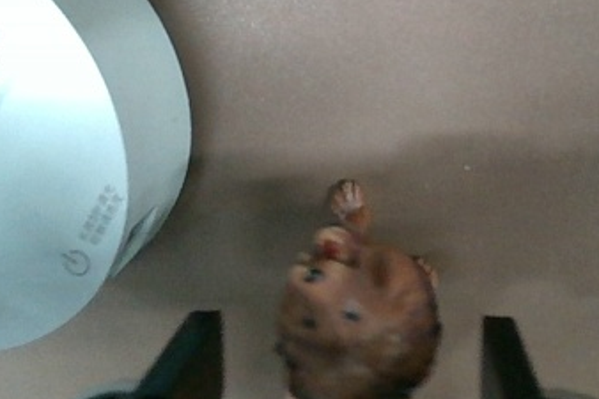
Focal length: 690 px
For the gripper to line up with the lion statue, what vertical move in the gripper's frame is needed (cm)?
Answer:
2.3 centimeters up
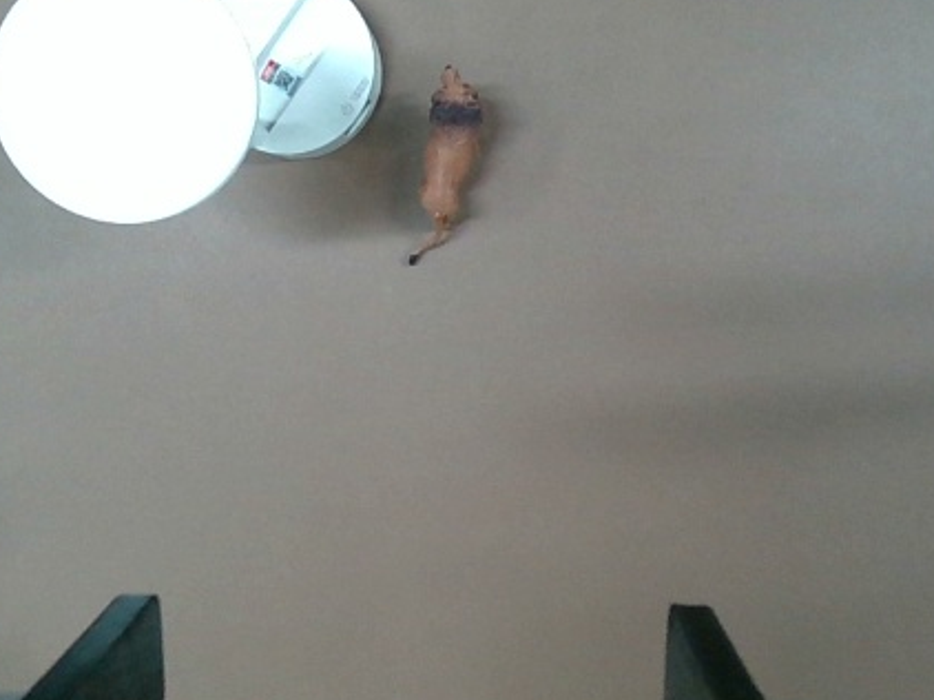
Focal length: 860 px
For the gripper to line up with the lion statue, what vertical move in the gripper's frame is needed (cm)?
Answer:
13.2 centimeters up
